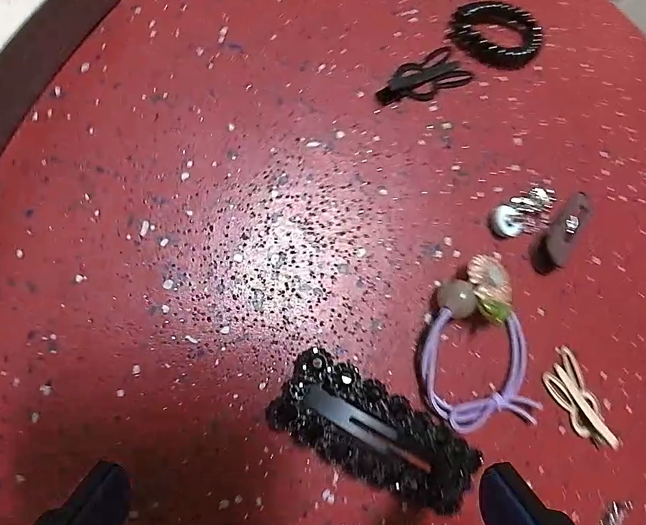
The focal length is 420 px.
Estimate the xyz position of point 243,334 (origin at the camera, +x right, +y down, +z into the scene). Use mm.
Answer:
(-25, 22, 131)

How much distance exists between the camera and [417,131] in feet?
0.538

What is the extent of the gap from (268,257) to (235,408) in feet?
0.162

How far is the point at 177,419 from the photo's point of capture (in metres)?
0.120

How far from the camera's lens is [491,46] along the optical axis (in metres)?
0.178

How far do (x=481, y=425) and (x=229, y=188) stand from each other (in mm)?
125

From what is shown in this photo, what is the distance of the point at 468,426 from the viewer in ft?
0.452

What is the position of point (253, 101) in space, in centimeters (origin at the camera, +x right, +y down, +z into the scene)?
(-2.5, -6.1, 15.0)

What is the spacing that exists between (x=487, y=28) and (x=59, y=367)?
248 mm

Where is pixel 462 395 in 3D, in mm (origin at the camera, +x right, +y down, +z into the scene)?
(52, 47, 145)

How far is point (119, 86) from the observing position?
13.9 cm

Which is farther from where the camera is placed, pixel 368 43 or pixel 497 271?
pixel 368 43

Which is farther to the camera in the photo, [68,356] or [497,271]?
[497,271]

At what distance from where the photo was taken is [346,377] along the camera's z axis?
130 mm

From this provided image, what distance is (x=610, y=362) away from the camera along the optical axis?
16.9 cm

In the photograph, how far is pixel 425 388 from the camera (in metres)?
0.141

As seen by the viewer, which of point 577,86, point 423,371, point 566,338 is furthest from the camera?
point 577,86

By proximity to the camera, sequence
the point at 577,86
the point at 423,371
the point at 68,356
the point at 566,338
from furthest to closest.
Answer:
the point at 577,86 > the point at 566,338 > the point at 423,371 > the point at 68,356

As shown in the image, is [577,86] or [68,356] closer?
[68,356]

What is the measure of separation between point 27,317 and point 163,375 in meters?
0.052

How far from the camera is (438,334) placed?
0.141 meters

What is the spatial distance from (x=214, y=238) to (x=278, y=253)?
0.85 inches

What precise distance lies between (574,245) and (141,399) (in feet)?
0.611
